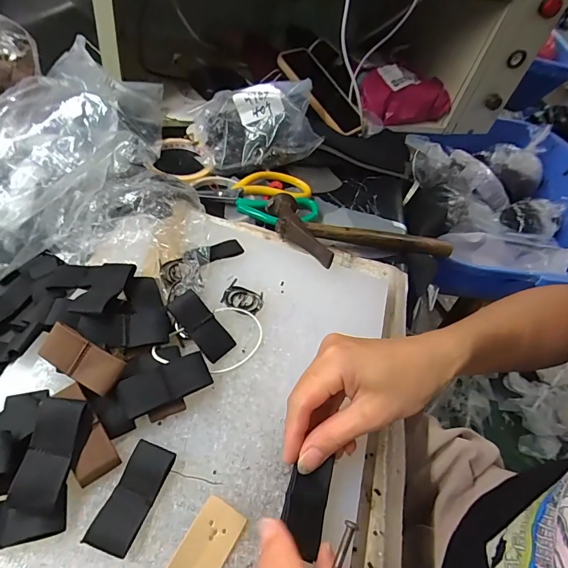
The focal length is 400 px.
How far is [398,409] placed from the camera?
25.1 centimetres

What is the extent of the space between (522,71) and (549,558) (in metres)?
0.713

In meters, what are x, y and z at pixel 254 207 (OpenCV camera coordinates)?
(-0.036, -0.094, 0.489)

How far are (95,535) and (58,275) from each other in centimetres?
21.4

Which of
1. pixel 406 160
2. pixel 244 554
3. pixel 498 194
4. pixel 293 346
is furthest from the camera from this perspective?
pixel 498 194

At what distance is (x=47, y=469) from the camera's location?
0.232 meters

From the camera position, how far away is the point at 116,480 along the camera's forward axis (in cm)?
25.1

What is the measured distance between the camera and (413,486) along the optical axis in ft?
1.345

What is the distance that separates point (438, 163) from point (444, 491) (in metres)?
0.766

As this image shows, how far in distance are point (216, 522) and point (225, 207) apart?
348 millimetres

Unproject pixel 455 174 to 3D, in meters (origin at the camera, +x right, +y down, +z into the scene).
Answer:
(0.404, -0.258, 0.943)

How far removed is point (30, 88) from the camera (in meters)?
0.344

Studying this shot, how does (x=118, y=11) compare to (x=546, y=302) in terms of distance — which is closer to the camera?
(x=546, y=302)

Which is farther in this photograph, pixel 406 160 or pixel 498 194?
pixel 498 194

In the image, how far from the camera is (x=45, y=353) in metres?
0.271

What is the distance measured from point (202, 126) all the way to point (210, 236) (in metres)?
0.237

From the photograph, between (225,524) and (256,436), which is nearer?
(225,524)

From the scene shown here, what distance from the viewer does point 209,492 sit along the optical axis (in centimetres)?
25.6

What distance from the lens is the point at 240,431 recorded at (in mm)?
285

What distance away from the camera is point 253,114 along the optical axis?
527 mm

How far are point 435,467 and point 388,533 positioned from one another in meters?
0.160

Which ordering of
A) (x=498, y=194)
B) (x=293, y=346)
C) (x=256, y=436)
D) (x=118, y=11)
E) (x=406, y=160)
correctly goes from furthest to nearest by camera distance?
(x=498, y=194), (x=406, y=160), (x=118, y=11), (x=293, y=346), (x=256, y=436)

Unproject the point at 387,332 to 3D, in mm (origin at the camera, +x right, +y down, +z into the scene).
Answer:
(101, 48, 391)
